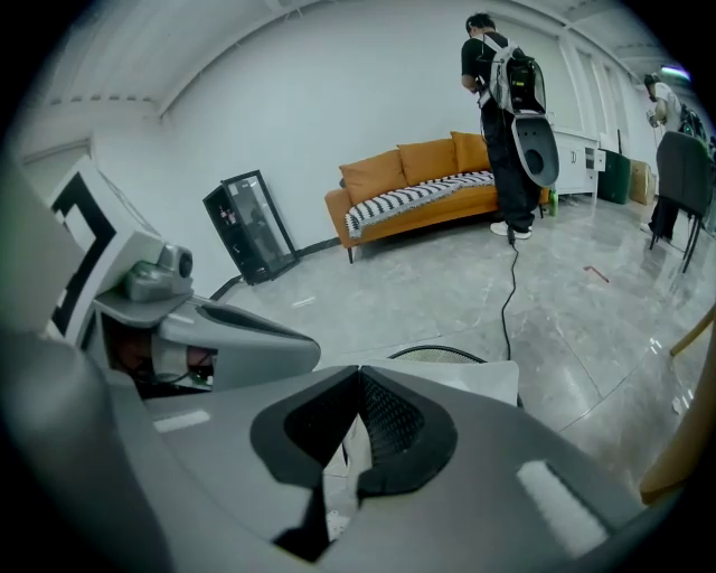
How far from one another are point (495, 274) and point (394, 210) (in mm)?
664

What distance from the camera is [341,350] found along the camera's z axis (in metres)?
0.634

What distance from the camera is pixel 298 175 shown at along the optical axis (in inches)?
56.18

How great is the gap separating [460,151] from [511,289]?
1.225 m

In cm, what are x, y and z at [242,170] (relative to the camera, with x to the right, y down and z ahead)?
(-124.6, -119.5, 135.6)

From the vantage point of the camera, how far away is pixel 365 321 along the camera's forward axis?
0.729 metres

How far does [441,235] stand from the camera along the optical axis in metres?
1.201

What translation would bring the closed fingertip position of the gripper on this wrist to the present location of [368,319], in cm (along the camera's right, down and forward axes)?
(4.0, 10.1, 62.6)

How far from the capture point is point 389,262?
110.8 cm

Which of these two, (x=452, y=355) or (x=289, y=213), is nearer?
(x=452, y=355)

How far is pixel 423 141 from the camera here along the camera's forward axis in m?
1.218

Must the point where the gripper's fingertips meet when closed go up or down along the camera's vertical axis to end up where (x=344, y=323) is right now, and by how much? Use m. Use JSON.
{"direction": "down", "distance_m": 0.128}

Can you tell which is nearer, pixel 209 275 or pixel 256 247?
pixel 256 247

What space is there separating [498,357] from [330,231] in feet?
5.709

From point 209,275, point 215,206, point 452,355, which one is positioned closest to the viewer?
point 452,355

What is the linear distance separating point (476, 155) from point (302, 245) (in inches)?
75.12

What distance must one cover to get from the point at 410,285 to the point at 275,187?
5.361 ft

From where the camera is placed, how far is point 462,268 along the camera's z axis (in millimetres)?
808

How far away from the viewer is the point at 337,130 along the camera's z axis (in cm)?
119.9

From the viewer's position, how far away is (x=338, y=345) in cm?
66.3

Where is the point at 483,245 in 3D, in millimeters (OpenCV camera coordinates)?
(764, -242, 905)

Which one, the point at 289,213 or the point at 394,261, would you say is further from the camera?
the point at 289,213

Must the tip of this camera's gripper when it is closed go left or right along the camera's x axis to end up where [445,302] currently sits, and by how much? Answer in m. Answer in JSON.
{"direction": "right", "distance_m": 0.360}

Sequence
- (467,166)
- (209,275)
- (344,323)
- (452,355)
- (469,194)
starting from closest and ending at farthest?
(452,355) → (344,323) → (469,194) → (467,166) → (209,275)

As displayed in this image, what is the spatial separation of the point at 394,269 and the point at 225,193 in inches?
62.59

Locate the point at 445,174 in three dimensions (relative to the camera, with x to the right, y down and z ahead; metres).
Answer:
(0.689, -0.900, 1.148)

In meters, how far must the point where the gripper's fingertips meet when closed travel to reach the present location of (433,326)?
0.566
